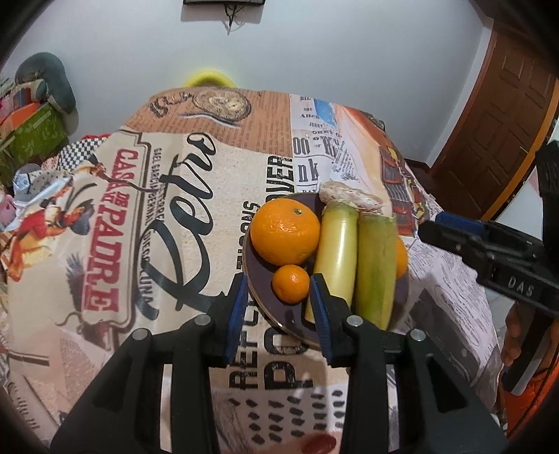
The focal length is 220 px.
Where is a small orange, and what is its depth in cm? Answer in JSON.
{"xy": [290, 281], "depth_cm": 17.5}
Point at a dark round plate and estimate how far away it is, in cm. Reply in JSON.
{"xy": [288, 317], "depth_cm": 17.4}
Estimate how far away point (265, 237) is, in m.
0.183
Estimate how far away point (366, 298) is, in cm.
16.3
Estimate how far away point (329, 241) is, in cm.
18.0
